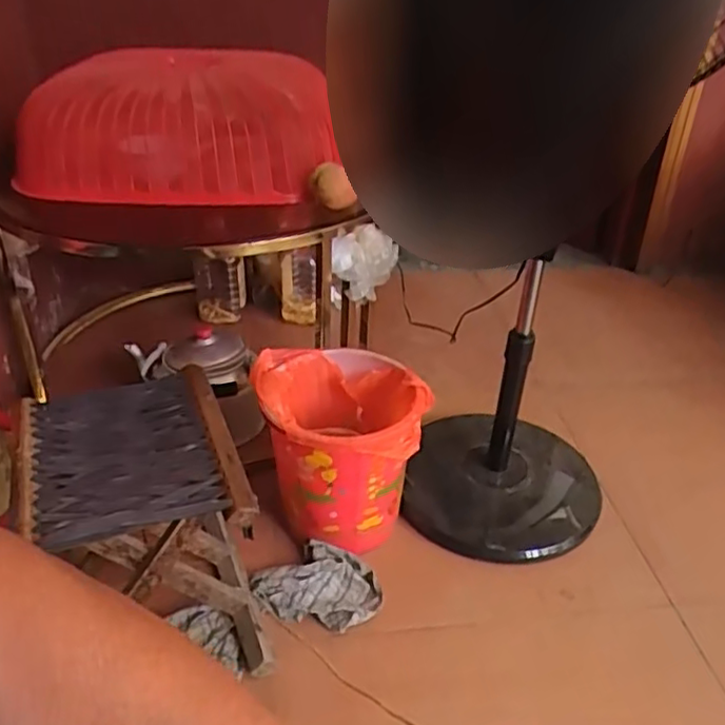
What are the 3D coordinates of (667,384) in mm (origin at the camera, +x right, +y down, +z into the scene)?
(712, 50, 1579)

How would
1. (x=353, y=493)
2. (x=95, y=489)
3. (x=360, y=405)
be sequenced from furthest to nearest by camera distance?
(x=360, y=405) → (x=353, y=493) → (x=95, y=489)

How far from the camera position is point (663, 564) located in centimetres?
108.8

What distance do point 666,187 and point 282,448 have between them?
1464 mm

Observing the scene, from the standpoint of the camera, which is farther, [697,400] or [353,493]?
[697,400]

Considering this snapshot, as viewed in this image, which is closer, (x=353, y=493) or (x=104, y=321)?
(x=353, y=493)

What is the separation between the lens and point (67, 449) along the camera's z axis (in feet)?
2.706

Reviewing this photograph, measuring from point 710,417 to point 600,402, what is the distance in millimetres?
301

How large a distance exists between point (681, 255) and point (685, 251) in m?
0.016

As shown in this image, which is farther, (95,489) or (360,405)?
(360,405)

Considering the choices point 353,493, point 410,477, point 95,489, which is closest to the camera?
point 95,489

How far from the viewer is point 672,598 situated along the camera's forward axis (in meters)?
1.045

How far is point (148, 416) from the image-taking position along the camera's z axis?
878mm

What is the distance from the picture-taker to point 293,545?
112.2cm

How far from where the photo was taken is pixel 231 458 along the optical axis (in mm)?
808

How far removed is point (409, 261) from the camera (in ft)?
5.564

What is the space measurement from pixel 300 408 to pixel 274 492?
257 mm

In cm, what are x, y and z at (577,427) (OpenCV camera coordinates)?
(40.7, 12.3, 127.9)

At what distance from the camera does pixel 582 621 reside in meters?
1.013

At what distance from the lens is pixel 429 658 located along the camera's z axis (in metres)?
0.993

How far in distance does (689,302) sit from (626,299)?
0.767 feet

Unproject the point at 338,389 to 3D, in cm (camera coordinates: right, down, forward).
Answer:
(-3.8, 4.4, 109.7)

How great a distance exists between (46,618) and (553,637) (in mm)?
867
